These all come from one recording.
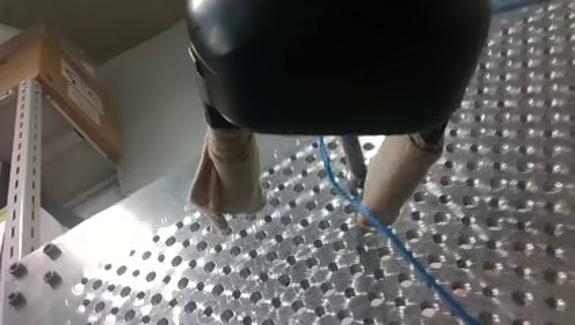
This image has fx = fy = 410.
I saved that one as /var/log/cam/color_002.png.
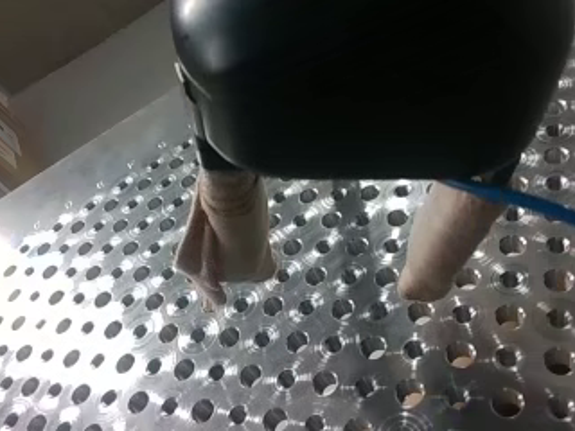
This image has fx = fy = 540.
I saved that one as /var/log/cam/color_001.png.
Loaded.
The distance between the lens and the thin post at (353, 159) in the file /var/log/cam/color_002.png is 27.2 cm.
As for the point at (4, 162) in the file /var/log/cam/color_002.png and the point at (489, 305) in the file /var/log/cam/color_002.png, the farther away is the point at (4, 162) in the file /var/log/cam/color_002.png.
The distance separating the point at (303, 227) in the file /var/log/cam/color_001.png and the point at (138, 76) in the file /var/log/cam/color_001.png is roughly 187.3 cm.
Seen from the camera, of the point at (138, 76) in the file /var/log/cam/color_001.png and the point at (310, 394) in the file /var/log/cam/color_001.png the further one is the point at (138, 76) in the file /var/log/cam/color_001.png.
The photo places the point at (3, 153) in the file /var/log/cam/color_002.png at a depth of 132.8 cm.
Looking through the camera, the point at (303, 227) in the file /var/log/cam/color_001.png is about 22.9 cm away.
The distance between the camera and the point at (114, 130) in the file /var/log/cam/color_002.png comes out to 161.2 cm.
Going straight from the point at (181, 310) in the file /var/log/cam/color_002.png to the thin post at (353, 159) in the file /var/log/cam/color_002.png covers 14.8 cm.
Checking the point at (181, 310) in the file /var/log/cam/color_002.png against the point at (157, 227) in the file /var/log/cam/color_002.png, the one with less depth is the point at (181, 310) in the file /var/log/cam/color_002.png.
